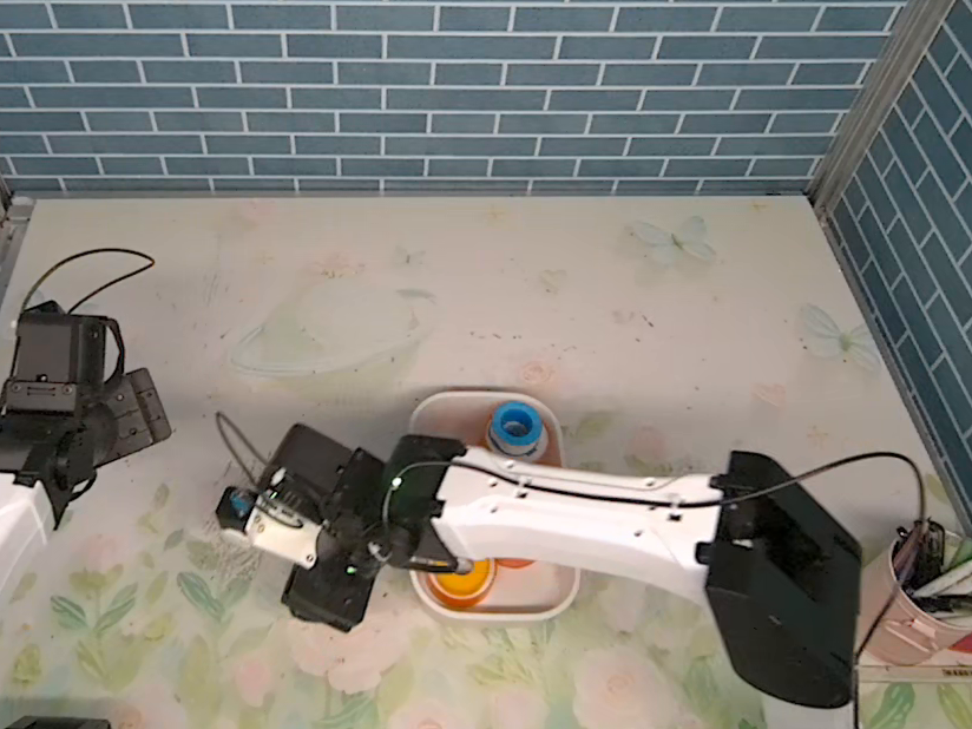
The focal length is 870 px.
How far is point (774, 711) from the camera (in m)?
0.579
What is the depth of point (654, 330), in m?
1.098
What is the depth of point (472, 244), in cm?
119.1
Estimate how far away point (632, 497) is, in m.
0.521
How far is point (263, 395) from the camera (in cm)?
104.4
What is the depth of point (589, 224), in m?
1.221
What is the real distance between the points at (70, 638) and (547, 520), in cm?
55.6
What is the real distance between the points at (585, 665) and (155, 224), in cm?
77.5
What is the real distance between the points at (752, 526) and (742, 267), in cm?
70.1
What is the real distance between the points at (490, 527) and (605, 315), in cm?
60.5
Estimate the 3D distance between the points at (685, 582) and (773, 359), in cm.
67.2
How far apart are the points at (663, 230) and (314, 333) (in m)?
0.512
